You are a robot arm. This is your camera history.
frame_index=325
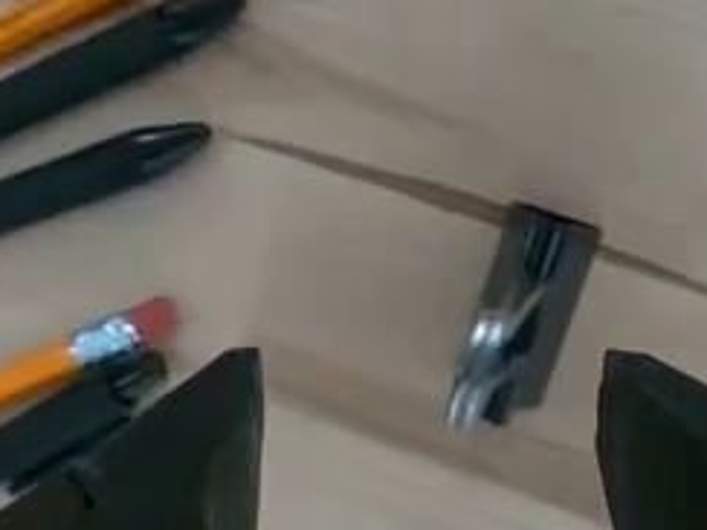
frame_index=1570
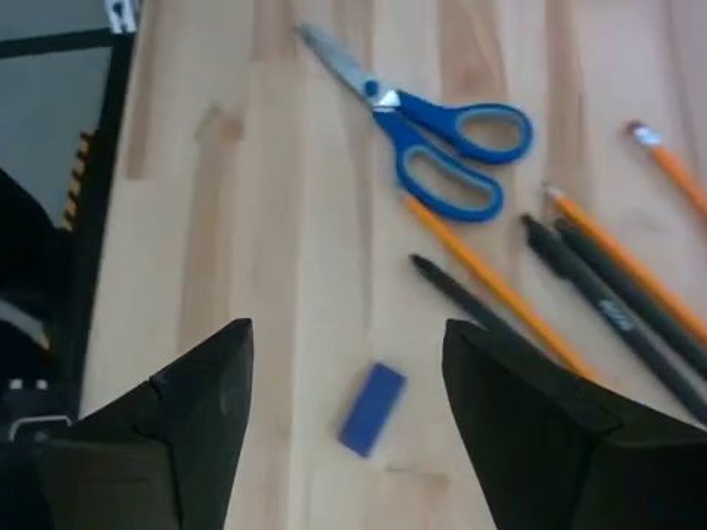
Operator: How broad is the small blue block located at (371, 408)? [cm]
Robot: roughly 2.1 centimetres
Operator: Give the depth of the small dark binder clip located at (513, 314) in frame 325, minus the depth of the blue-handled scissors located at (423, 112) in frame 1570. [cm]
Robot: -14.7 centimetres
